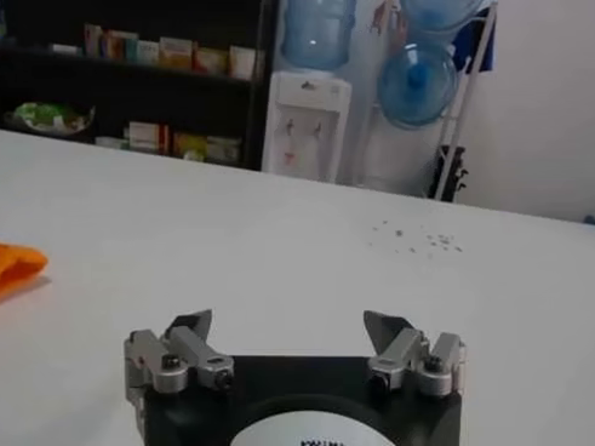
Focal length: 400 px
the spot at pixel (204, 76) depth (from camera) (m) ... 1.57
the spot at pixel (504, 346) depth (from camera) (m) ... 0.33
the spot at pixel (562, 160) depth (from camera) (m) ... 1.85
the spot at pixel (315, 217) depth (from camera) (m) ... 0.51
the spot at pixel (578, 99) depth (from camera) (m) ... 1.74
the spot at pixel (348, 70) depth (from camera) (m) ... 1.58
